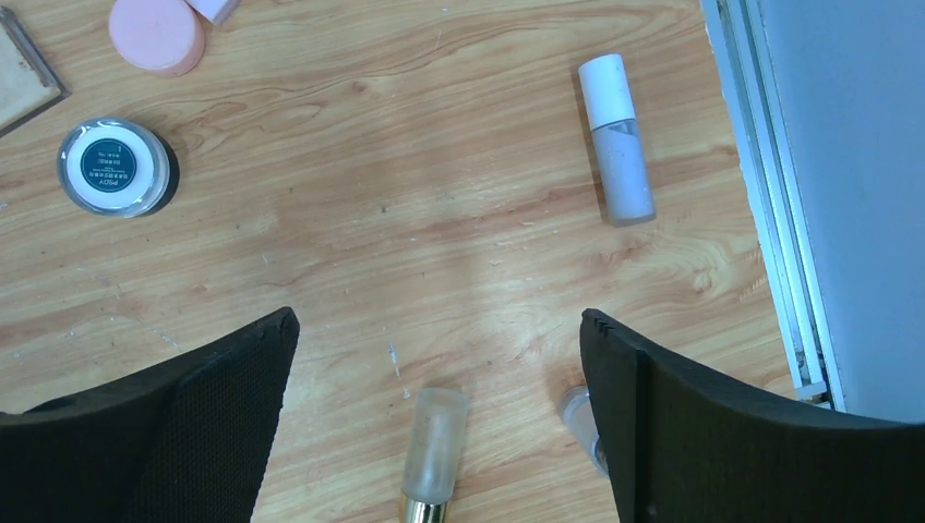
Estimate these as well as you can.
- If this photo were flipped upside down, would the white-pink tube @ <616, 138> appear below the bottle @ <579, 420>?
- yes
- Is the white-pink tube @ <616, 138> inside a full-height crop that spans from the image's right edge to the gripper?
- yes
